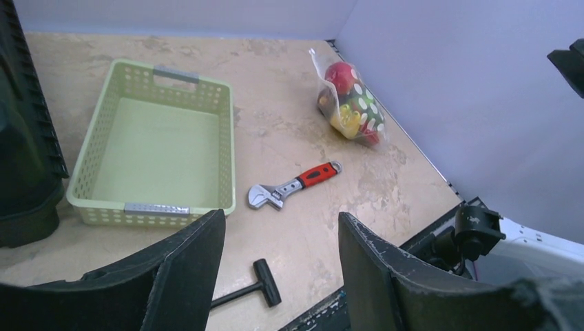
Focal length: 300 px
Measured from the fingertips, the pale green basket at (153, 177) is 16.7 inches away.
